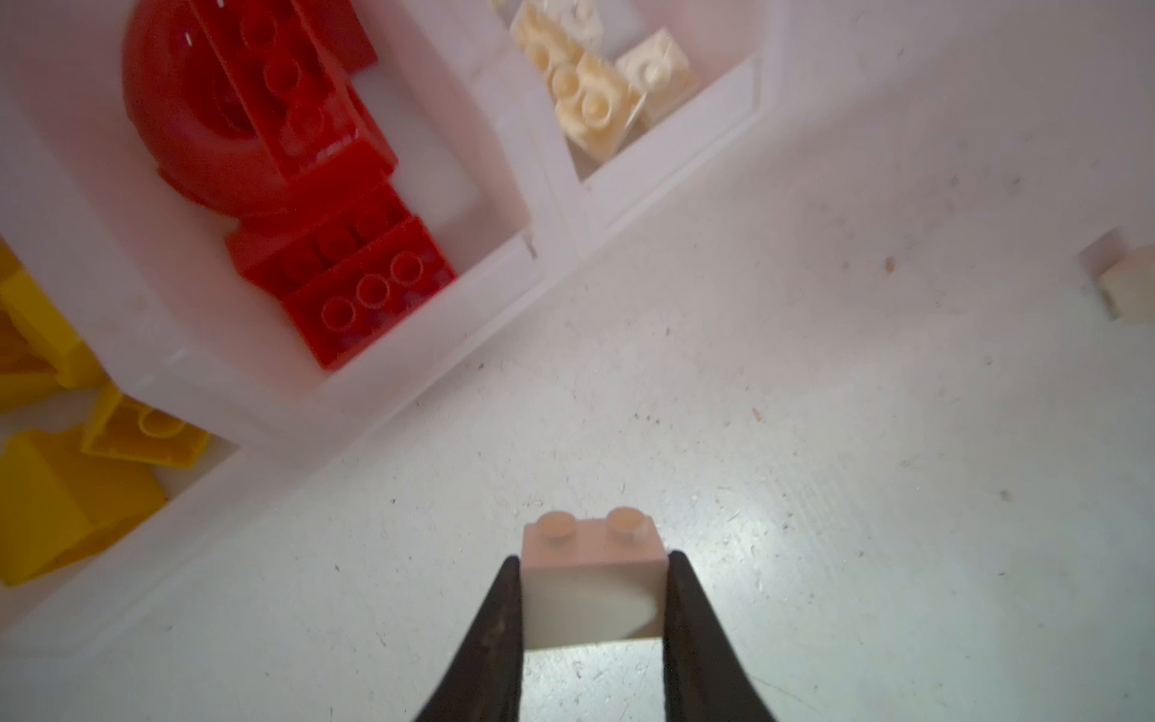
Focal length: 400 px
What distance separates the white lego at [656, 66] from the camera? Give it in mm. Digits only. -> 203
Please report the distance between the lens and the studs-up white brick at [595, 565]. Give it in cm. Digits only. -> 8.6
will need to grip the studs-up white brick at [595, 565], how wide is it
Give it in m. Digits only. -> 0.031
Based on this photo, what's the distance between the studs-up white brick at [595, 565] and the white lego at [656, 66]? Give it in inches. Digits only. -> 8.4
